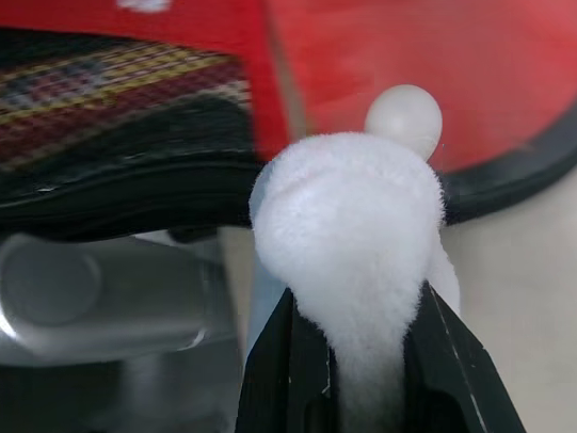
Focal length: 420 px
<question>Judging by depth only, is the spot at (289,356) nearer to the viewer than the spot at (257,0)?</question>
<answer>yes</answer>
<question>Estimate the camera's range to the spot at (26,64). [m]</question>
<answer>0.141 meters</answer>
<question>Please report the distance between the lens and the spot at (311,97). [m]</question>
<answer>0.154 meters</answer>
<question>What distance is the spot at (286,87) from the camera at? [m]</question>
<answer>0.151 meters</answer>
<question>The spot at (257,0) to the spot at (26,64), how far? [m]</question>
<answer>0.081 meters</answer>
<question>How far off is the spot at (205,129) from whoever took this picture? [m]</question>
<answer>0.141 meters</answer>
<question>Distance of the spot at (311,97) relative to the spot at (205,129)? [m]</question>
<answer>0.041 meters</answer>
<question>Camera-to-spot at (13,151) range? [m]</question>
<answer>0.136 meters</answer>
